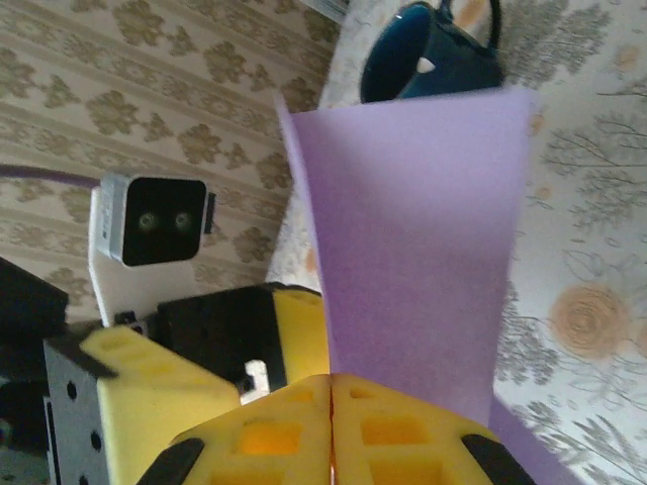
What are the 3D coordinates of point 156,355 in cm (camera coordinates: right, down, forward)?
(-5.5, 3.7, 12.8)

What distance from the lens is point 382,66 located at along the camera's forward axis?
13.75 inches

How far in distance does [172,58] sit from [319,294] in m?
0.565

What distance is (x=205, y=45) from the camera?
0.634m

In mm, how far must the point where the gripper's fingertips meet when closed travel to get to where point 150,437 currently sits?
54

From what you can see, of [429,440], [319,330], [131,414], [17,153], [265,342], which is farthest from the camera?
[17,153]

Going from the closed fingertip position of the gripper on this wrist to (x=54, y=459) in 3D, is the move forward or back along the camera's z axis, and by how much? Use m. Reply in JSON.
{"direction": "forward", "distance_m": 0.042}

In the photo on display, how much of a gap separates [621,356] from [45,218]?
0.685m

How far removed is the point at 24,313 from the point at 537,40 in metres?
0.383

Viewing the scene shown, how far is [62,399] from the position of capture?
0.119m

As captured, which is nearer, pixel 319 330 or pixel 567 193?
pixel 319 330

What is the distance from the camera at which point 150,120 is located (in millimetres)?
617

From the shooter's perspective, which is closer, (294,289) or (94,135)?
(294,289)

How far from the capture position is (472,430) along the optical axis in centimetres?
6.4

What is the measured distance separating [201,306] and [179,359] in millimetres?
71

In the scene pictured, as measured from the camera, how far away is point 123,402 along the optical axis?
0.348ft

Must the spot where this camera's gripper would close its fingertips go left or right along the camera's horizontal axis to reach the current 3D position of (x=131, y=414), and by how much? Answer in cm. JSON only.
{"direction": "left", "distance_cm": 5.4}

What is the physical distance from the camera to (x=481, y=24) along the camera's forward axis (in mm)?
360

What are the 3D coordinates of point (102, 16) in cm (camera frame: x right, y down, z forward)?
(-32.6, -32.8, 56.8)

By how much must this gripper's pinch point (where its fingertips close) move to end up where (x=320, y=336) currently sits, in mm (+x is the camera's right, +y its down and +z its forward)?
(-4, 11, 100)

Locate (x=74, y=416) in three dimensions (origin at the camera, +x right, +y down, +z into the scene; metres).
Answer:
(-0.075, 0.052, 0.115)

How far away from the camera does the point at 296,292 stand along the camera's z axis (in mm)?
215

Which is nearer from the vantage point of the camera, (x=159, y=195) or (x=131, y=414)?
(x=131, y=414)

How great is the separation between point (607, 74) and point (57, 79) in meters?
0.654

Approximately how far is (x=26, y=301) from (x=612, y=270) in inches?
12.32

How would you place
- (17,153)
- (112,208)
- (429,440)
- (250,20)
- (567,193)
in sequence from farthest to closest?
(250,20), (17,153), (567,193), (112,208), (429,440)

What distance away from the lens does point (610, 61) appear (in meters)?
0.248
